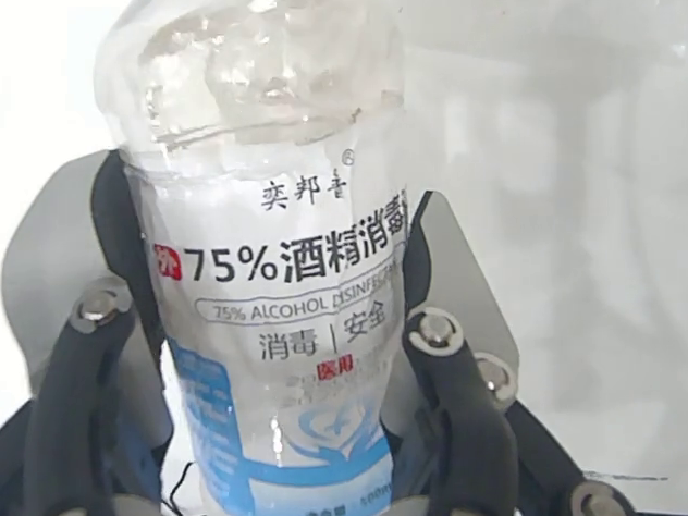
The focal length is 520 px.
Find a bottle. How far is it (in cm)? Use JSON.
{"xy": [247, 76], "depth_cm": 9.2}
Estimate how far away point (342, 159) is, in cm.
9.8
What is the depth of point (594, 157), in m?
0.150
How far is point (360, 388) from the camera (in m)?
0.114
